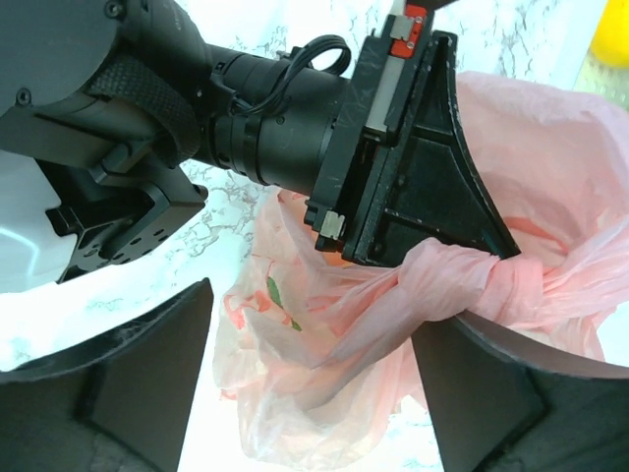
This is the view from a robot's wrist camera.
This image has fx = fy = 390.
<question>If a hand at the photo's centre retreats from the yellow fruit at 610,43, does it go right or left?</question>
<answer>left</answer>
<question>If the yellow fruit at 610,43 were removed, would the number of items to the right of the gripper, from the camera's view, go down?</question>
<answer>yes</answer>
